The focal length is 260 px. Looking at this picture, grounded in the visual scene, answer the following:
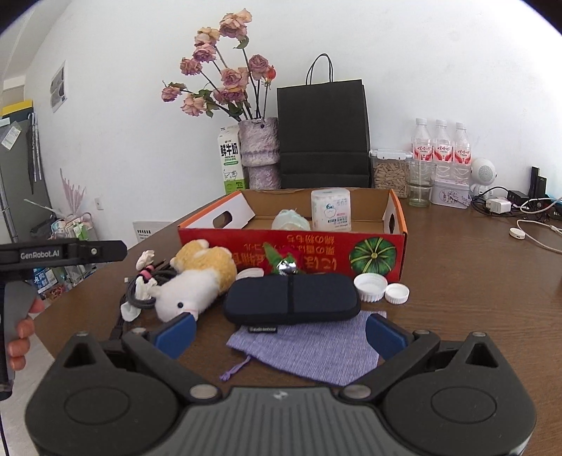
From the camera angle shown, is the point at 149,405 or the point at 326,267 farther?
the point at 326,267

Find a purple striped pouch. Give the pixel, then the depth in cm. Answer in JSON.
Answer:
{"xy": [316, 351], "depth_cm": 22.9}

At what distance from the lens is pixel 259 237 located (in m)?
0.34

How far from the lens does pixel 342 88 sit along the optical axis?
566 mm

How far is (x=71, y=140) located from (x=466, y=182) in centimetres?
221.8

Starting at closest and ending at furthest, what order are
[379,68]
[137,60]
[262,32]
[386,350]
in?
[386,350] < [379,68] < [262,32] < [137,60]

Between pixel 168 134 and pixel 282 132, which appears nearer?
pixel 282 132

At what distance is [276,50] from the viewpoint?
2.156ft

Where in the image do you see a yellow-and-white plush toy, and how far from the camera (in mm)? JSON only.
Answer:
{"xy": [197, 281], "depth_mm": 288}

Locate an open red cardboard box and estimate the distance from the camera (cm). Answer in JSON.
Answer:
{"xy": [293, 242], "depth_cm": 32.6}

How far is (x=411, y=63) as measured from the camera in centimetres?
53.2

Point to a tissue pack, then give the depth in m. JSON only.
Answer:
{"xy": [331, 209], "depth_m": 0.419}

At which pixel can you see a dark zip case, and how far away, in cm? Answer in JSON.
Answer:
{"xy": [292, 298], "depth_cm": 25.7}

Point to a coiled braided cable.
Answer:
[133, 297]

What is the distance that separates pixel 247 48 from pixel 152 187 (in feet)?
2.55

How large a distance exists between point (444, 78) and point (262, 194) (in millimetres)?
634

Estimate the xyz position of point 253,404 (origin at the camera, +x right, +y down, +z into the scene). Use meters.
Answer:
(-0.006, 0.033, 0.050)

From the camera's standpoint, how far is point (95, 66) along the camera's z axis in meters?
0.93

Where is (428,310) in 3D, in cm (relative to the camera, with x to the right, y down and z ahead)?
(16.7, 6.5, 25.9)

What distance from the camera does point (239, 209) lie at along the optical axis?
0.54 m

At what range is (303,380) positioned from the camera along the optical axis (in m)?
0.20

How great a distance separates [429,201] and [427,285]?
368 millimetres

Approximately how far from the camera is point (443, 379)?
52 mm
